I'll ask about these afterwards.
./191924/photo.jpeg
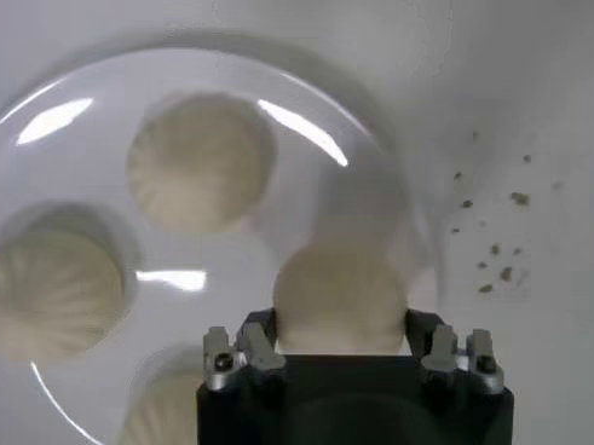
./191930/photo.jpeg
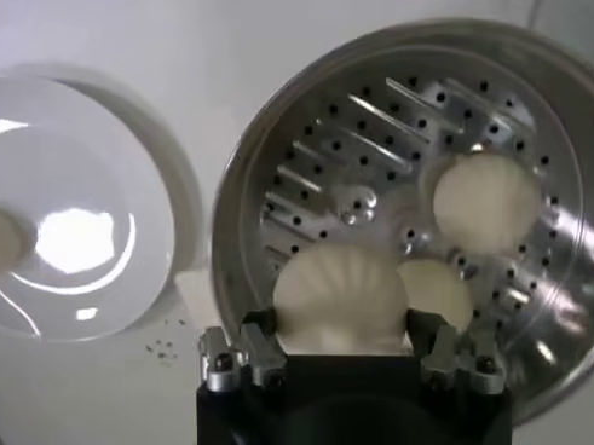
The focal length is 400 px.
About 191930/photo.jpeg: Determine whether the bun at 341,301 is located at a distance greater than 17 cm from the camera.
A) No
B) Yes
B) Yes

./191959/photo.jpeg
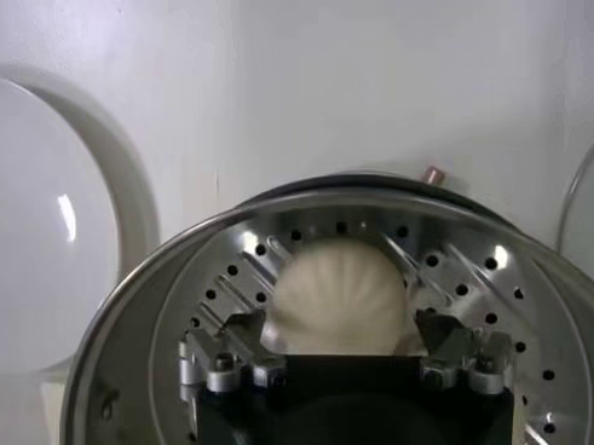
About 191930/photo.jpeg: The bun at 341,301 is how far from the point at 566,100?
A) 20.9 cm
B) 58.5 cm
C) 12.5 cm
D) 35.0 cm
A) 20.9 cm

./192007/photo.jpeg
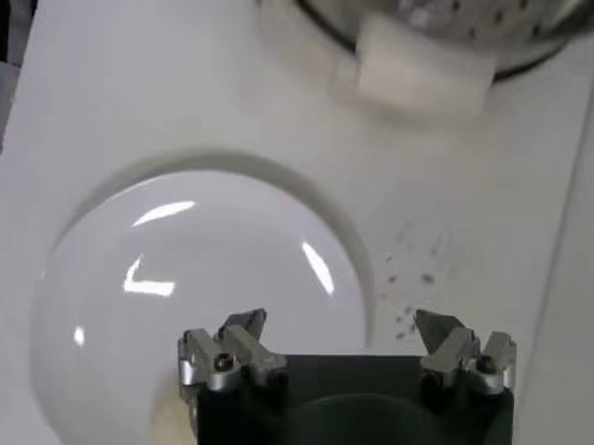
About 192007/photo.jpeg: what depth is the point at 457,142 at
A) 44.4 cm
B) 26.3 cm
A) 44.4 cm

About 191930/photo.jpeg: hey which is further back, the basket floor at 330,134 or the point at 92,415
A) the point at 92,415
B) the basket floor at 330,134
A) the point at 92,415

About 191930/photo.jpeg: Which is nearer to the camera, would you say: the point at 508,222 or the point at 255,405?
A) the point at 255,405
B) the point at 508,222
A) the point at 255,405

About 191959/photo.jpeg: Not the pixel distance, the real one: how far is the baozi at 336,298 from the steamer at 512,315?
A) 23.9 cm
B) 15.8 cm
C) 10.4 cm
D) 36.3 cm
C) 10.4 cm

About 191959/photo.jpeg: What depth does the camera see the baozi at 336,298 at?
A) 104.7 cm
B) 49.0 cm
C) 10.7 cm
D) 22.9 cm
D) 22.9 cm

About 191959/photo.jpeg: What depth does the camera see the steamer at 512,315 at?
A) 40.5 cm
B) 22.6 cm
B) 22.6 cm

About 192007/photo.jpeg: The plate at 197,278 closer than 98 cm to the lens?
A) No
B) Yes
B) Yes

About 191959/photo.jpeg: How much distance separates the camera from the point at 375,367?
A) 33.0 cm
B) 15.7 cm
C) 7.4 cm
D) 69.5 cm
B) 15.7 cm

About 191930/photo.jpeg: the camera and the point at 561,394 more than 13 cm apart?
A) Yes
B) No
A) Yes

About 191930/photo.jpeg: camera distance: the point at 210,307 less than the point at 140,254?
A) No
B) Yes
B) Yes

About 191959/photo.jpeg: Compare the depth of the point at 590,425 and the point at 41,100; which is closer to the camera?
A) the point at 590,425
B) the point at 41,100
A) the point at 590,425

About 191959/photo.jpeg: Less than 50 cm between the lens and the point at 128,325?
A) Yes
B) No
A) Yes

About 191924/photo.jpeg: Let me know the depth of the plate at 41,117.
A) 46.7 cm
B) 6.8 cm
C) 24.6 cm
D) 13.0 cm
C) 24.6 cm

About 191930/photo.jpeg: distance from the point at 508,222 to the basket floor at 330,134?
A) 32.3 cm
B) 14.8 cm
B) 14.8 cm

